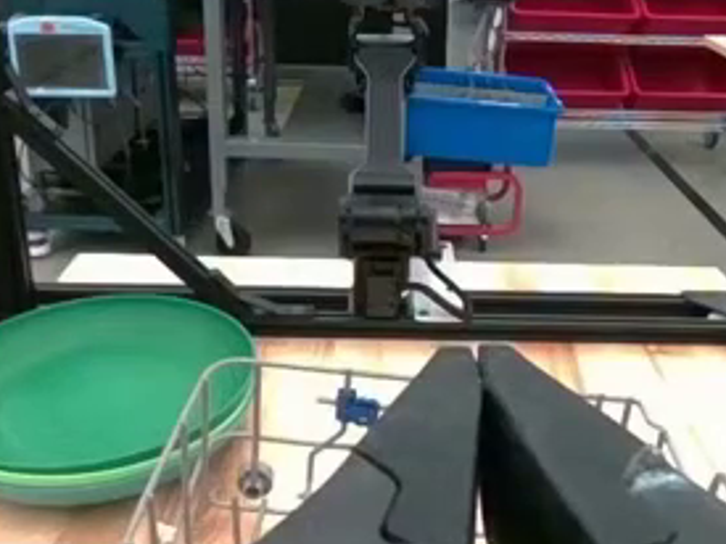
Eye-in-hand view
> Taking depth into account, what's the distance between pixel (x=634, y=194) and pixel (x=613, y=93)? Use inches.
The distance is about 18.6 in.
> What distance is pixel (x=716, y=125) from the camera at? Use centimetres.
It's roughly 360.5 cm from the lens.
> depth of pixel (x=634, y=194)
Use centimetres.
Approximately 337.8 cm.
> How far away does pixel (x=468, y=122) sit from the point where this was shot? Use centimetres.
Looks like 267.5 cm.
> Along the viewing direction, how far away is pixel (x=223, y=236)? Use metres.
Roughly 2.849 m from the viewpoint.
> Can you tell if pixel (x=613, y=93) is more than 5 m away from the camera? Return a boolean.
False
